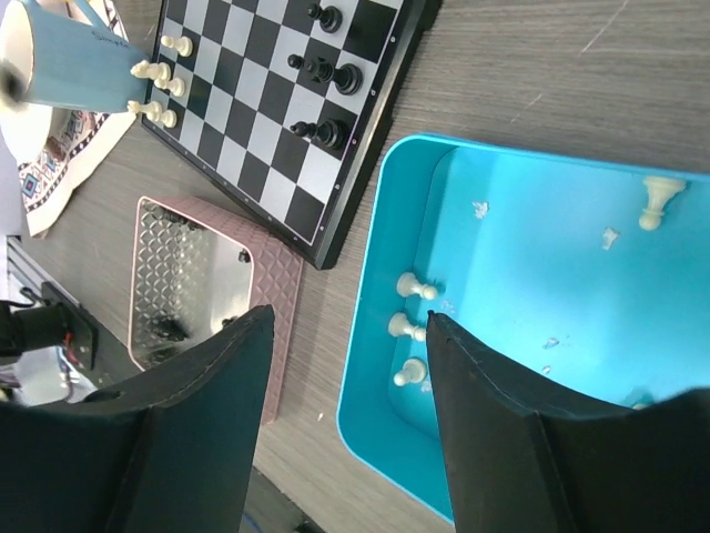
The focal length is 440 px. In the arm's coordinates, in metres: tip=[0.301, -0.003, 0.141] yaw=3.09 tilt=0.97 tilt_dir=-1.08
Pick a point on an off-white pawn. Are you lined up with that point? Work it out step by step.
Off-white pawn: at (407, 285)
Going straight down, the gripper lands at: (486, 281)
Error right in the image ~ -0.045 m
Error up in the image ~ -0.004 m
Image right, in the arm's axes = (cos(yaw), sin(yaw)) = (cos(3.09), sin(3.09)) = (-0.999, 0.052)
Image up, in the arm's axes = (-sin(yaw), cos(yaw)) = (-0.052, -0.999)
Move = error right * image right + error up * image up = -0.045 * (-0.999, 0.052) + (-0.004) * (-0.052, -0.999) = (0.045, 0.002) m
Goal = tip + move = (0.301, -0.003) + (0.045, 0.002) = (0.346, -0.001) m
Length of the move = sqrt(0.045**2 + 0.002**2) = 0.045 m
Lined up (within 0.02 m)? 0.045 >= 0.02, so no
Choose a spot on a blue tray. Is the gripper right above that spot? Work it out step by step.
Blue tray: at (610, 322)
Going straight down, the gripper lands at: (486, 281)
Error right in the image ~ 0.064 m
Error up in the image ~ -0.015 m
Image right, in the arm's axes = (cos(yaw), sin(yaw)) = (cos(3.09), sin(3.09)) = (-0.999, 0.052)
Image up, in the arm's axes = (-sin(yaw), cos(yaw)) = (-0.052, -0.999)
Move = error right * image right + error up * image up = 0.064 * (-0.999, 0.052) + (-0.015) * (-0.052, -0.999) = (-0.063, 0.018) m
Goal = tip + move = (0.301, -0.003) + (-0.063, 0.018) = (0.238, 0.015) m
Length of the move = sqrt((-0.063)**2 + 0.018**2) = 0.066 m
Lined up (within 0.02 m)? 0.066 >= 0.02, so no
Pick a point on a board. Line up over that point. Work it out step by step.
Board: at (300, 185)
Going straight down, the gripper lands at: (486, 281)
Error right in the image ~ -0.134 m
Error up in the image ~ 0.060 m
Image right, in the arm's axes = (cos(yaw), sin(yaw)) = (cos(3.09), sin(3.09)) = (-0.999, 0.052)
Image up, in the arm's axes = (-sin(yaw), cos(yaw)) = (-0.052, -0.999)
Move = error right * image right + error up * image up = -0.134 * (-0.999, 0.052) + 0.060 * (-0.052, -0.999) = (0.131, -0.067) m
Goal = tip + move = (0.301, -0.003) + (0.131, -0.067) = (0.432, -0.070) m
Length of the move = sqrt(0.131**2 + (-0.067)**2) = 0.147 m
Lined up before the move (within 0.02 m)? 0.147 >= 0.02, so no
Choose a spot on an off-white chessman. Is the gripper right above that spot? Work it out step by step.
Off-white chessman: at (153, 71)
Going straight down, the gripper lands at: (486, 281)
Error right in the image ~ -0.302 m
Error up in the image ~ 0.171 m
Image right, in the arm's axes = (cos(yaw), sin(yaw)) = (cos(3.09), sin(3.09)) = (-0.999, 0.052)
Image up, in the arm's axes = (-sin(yaw), cos(yaw)) = (-0.052, -0.999)
Move = error right * image right + error up * image up = -0.302 * (-0.999, 0.052) + 0.171 * (-0.052, -0.999) = (0.293, -0.187) m
Goal = tip + move = (0.301, -0.003) + (0.293, -0.187) = (0.594, -0.190) m
Length of the move = sqrt(0.293**2 + (-0.187)**2) = 0.348 m
Lined up (within 0.02 m)? 0.348 >= 0.02, so no
